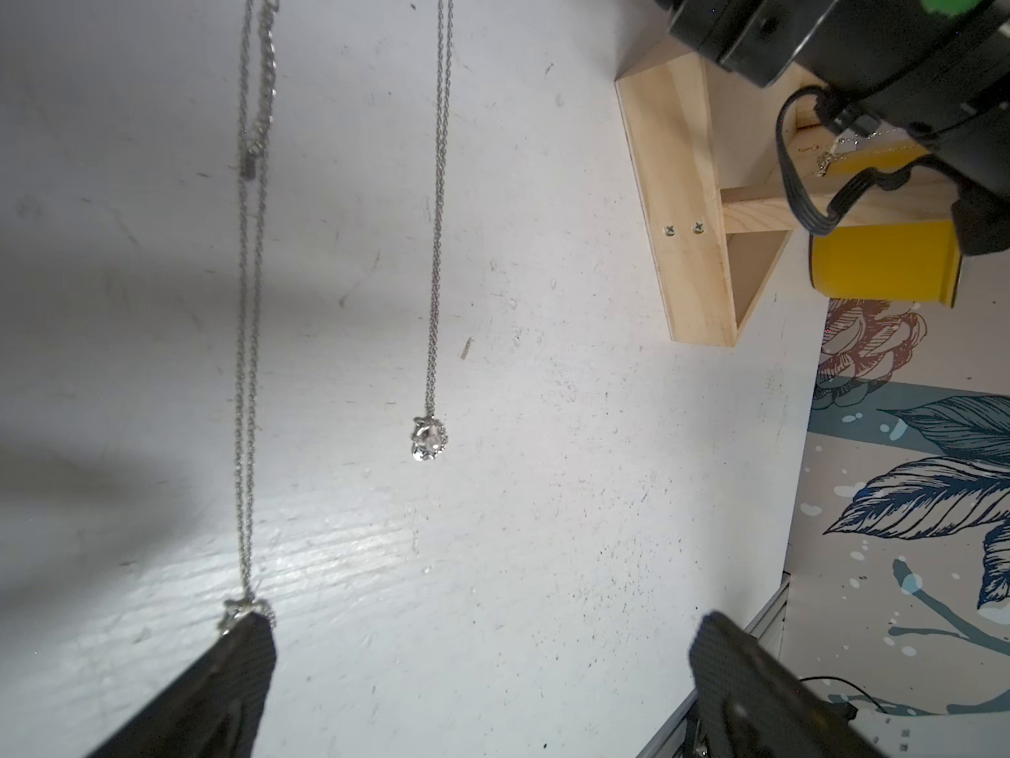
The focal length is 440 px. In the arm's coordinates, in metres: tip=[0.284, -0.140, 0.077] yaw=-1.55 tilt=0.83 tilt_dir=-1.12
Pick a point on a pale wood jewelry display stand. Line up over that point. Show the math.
Pale wood jewelry display stand: pixel (691, 202)
Spot straight below the gripper: (338, 528)
Error right in the image ~ 0.174 m
Error up in the image ~ 0.113 m
Image right, in the arm's axes = (cos(yaw), sin(yaw)) = (cos(-1.55), sin(-1.55)) = (0.021, -1.000)
Image up, in the arm's axes = (-sin(yaw), cos(yaw)) = (1.000, 0.021)
Move = error right * image right + error up * image up = 0.174 * (0.021, -1.000) + 0.113 * (1.000, 0.021) = (0.117, -0.172) m
Goal = tip + move = (0.284, -0.140) + (0.117, -0.172) = (0.401, -0.312) m
Length of the move = sqrt(0.117**2 + (-0.172)**2) = 0.208 m
Lined up before moving (within 0.02 m)? 0.208 >= 0.02, so no
